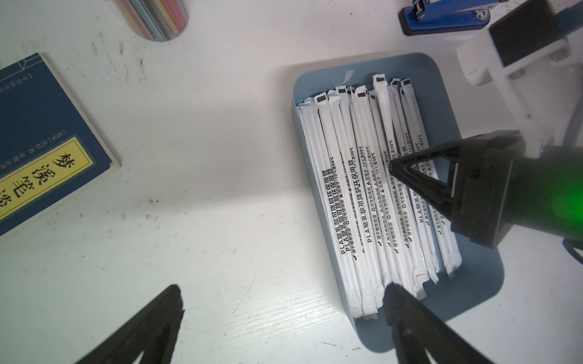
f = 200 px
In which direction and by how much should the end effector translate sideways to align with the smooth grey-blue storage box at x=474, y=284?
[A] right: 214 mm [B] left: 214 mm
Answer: A
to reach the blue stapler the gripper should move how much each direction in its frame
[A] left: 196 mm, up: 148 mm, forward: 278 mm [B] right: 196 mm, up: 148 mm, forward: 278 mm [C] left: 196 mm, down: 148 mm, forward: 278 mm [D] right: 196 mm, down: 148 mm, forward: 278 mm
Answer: B
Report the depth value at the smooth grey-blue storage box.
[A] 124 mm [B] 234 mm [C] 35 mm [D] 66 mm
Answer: B
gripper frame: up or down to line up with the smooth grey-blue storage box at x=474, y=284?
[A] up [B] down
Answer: B
